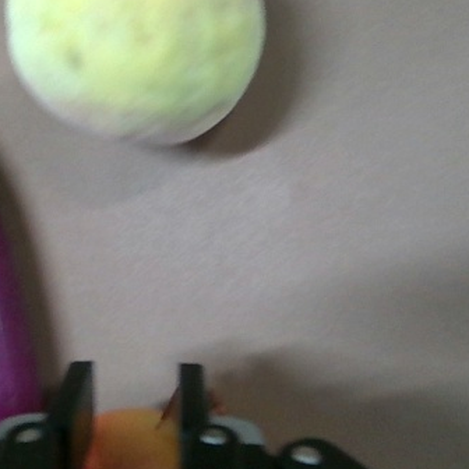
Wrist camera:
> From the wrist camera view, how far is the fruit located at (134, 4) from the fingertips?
11.3 cm
